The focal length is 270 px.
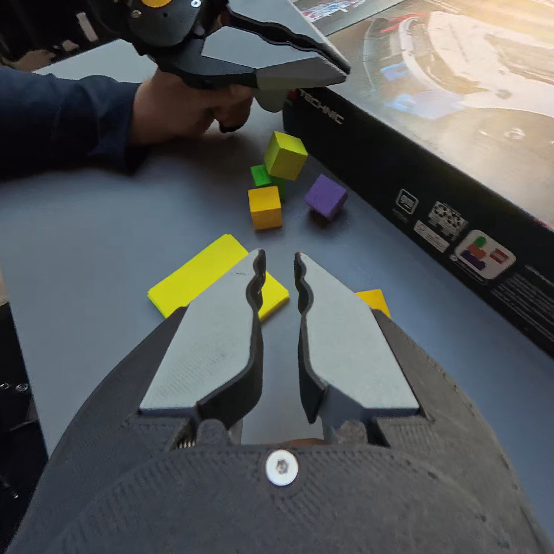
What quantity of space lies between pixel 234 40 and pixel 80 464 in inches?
9.50

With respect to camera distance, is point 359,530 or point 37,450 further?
point 37,450

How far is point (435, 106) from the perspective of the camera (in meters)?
0.20

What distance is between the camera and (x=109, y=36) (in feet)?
4.14

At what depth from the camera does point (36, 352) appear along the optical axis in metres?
0.20

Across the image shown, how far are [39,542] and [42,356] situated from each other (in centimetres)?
20.8

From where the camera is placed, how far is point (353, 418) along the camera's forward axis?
0.06 m

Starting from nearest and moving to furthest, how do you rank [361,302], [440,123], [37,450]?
1. [361,302]
2. [440,123]
3. [37,450]

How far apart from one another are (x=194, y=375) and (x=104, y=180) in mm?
300

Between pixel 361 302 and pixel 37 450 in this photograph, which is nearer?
pixel 361 302

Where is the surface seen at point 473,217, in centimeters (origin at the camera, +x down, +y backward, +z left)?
(-3.7, -16.9, -12.4)

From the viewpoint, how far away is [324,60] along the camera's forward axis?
18.7 cm

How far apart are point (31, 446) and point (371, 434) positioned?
16.22 inches

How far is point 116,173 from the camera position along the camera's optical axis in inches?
11.63

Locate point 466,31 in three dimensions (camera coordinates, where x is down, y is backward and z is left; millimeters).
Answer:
(-215, -240, -168)

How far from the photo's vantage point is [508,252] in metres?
0.16

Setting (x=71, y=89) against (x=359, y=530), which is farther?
(x=71, y=89)

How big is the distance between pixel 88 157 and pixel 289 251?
0.794ft

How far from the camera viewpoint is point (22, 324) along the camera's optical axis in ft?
0.71

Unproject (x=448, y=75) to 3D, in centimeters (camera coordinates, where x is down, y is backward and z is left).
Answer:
(-15.7, -21.3, -13.5)

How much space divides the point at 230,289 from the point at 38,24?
78.02 inches

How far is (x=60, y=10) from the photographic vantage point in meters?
1.33

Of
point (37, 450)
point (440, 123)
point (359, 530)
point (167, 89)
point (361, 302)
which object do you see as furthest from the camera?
point (37, 450)
